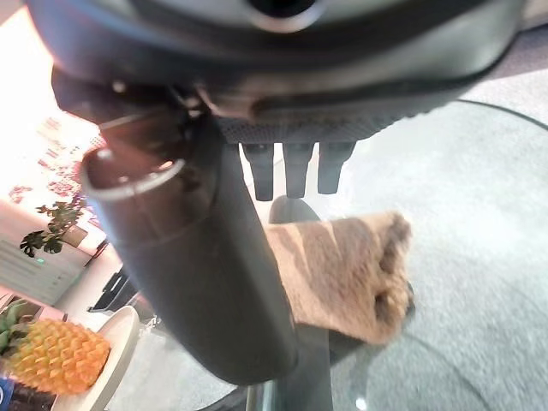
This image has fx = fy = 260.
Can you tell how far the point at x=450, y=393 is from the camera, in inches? 14.9
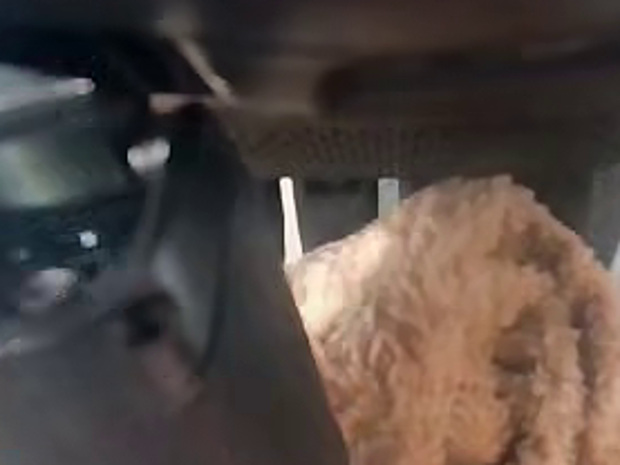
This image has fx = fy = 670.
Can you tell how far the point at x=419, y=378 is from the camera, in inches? 2.9
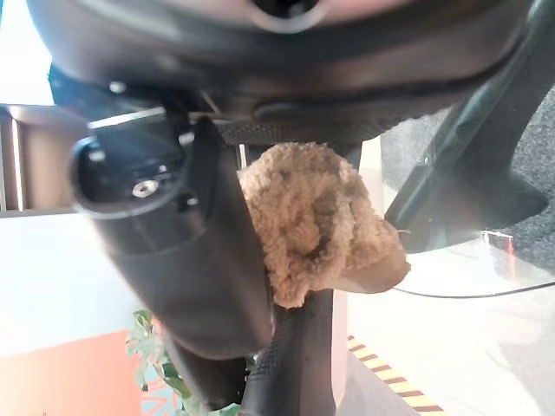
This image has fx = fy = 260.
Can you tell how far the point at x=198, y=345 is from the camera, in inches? 3.2
